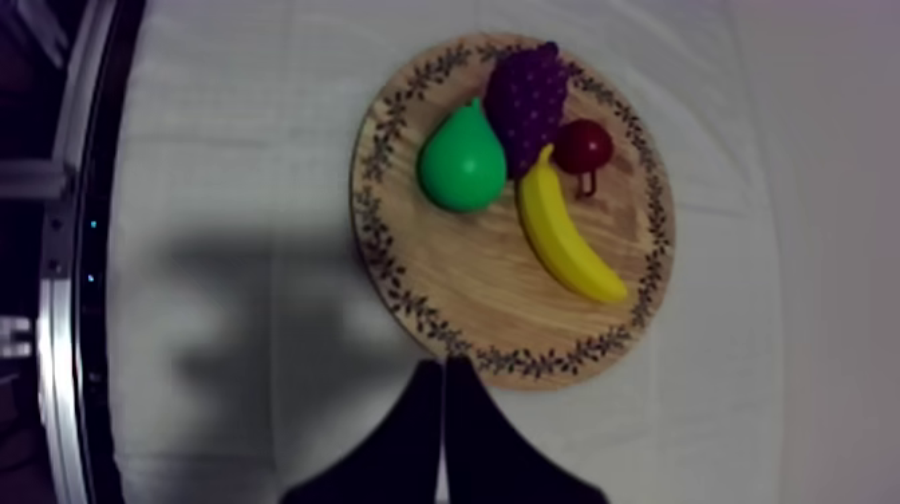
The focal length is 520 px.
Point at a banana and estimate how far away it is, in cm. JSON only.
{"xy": [563, 233], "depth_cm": 39.7}
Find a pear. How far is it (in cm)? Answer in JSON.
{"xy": [462, 162], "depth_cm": 36.2}
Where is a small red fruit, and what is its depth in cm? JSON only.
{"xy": [585, 146], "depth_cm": 41.9}
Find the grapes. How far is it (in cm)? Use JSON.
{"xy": [529, 95], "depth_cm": 39.2}
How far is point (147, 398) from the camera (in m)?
0.303
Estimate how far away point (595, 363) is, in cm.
41.9
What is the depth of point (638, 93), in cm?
49.8
